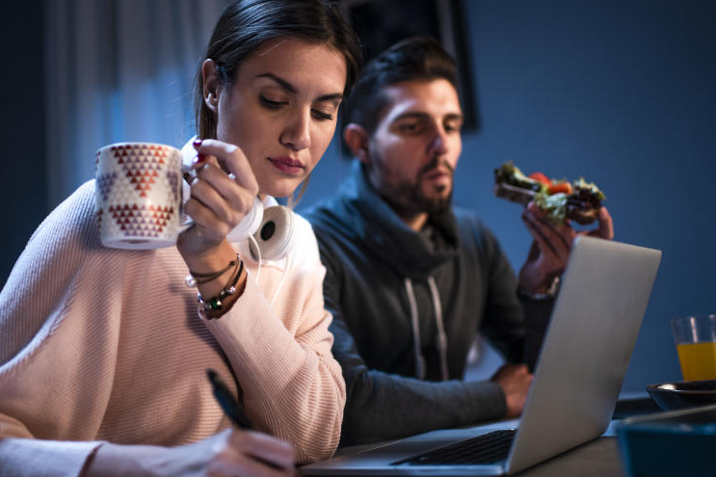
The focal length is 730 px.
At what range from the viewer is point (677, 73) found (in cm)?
249

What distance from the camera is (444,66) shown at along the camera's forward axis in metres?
2.09

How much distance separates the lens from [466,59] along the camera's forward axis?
284cm

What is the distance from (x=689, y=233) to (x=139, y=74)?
254cm

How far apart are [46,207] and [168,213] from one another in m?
3.31

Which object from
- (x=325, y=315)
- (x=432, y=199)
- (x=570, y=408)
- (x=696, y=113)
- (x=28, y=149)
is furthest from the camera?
(x=28, y=149)

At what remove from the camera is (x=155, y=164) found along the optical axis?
812mm

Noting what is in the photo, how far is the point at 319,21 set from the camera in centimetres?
125

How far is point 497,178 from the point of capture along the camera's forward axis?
221 cm

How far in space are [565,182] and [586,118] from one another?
2.58 ft

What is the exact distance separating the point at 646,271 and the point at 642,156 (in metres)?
1.70

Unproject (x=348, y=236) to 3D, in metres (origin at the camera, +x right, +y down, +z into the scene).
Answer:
(-0.03, -0.01, 1.97)

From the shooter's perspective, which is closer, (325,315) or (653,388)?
(653,388)

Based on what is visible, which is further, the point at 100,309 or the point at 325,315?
the point at 325,315

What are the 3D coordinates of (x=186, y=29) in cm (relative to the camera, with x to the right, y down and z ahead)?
(-80, -98, 339)

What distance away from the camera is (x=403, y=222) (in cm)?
204

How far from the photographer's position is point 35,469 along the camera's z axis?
0.78 m

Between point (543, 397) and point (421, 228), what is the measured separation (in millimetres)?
1336

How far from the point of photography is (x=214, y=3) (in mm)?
3328

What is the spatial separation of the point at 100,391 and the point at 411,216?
124 centimetres

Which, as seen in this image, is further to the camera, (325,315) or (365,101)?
(365,101)

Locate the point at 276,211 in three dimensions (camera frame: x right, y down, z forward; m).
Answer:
(-0.14, -0.05, 1.23)

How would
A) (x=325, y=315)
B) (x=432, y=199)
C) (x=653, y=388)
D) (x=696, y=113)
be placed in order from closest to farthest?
(x=653, y=388) → (x=325, y=315) → (x=432, y=199) → (x=696, y=113)
